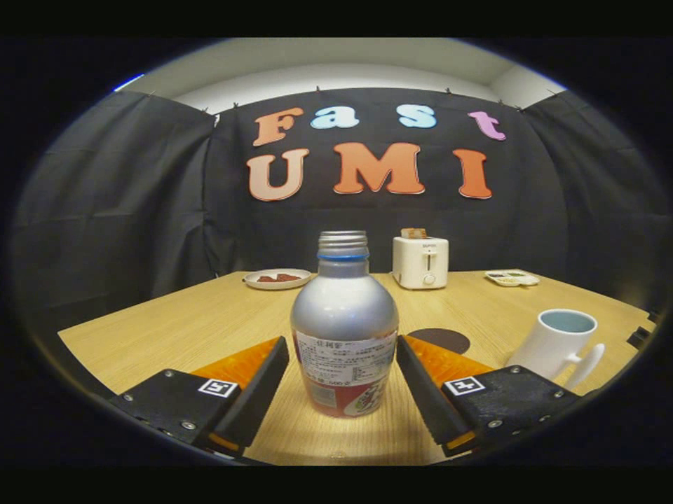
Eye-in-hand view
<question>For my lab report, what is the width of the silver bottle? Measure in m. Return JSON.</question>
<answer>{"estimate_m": 0.066}</answer>
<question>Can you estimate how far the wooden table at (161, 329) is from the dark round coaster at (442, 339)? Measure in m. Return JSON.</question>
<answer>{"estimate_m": 0.478}</answer>
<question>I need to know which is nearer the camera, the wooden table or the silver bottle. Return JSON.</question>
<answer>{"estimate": "silver bottle"}</answer>
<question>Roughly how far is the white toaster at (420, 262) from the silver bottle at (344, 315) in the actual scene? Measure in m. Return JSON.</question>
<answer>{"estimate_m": 0.464}</answer>
